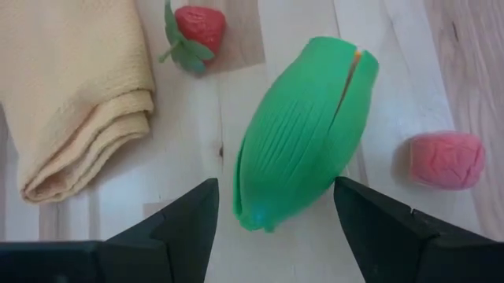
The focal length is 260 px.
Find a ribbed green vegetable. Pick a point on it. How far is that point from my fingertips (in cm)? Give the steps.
Where the fingertips would meet: at (278, 186), depth ≈ 10.9 cm
Ribbed green vegetable: at (302, 137), depth ≈ 9.6 cm
Forward = object depth − fingertip depth = 9.6 − 10.9 = -1.3 cm
Right of the fingertips ≈ 0.8 cm
Down from the fingertips ≈ -2.0 cm
Straight-line distance = √(forward² + right² + down²) = √((-1.3)² + 0.8² + (-2.0)²) = 2.5 cm
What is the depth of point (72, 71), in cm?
16.1
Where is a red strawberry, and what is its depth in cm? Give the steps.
Position in the image: (200, 20)
Opposite edges: (176, 21), (223, 34)
Apparent span = √((223 − 176)² + (34 − 21)²) = 49 px
Actual span ≈ 2.7 cm
Depth = focal length × actual span / apparent span = 260 × 2.7 / 49 = 14.3 cm
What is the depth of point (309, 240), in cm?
13.4
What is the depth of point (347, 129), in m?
0.10
